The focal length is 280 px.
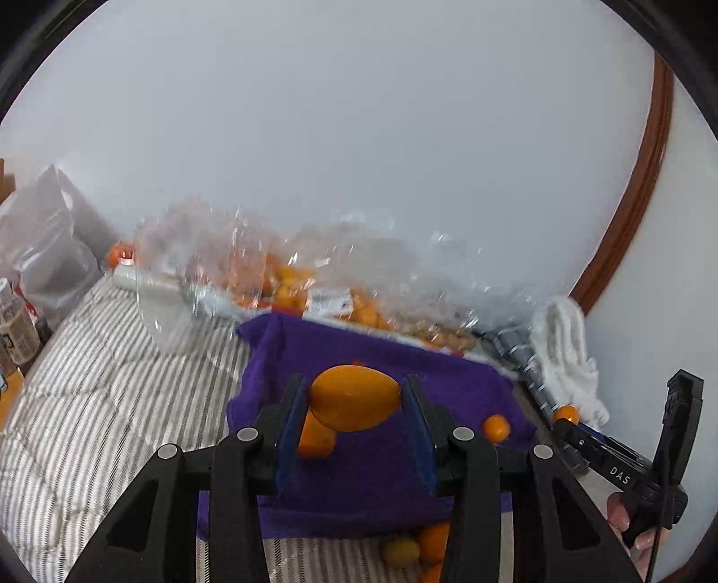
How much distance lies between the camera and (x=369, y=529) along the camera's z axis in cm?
14.3

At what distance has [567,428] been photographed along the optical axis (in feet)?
0.606

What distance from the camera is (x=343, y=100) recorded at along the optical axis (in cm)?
29.2

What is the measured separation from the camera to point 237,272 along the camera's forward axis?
0.292m

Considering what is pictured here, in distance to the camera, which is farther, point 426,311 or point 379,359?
point 426,311

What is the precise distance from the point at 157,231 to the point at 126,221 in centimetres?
18.1

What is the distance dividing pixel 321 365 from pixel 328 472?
0.381ft

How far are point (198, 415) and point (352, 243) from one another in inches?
11.48

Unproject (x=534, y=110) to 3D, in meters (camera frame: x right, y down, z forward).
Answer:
(0.309, -0.348, 0.305)

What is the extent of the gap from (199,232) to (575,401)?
604 mm

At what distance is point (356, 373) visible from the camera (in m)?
0.115

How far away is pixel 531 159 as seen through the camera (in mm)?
364

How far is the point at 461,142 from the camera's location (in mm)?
344

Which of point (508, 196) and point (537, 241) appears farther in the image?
point (537, 241)

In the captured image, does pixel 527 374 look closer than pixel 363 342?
No

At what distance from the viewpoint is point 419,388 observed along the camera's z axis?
0.345ft

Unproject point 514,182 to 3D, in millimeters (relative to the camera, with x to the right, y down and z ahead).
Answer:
(279, -226, 390)

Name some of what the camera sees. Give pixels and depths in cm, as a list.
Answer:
- oval orange fruit (355, 397): 10.7 cm
- purple towel (372, 475): 20.4 cm
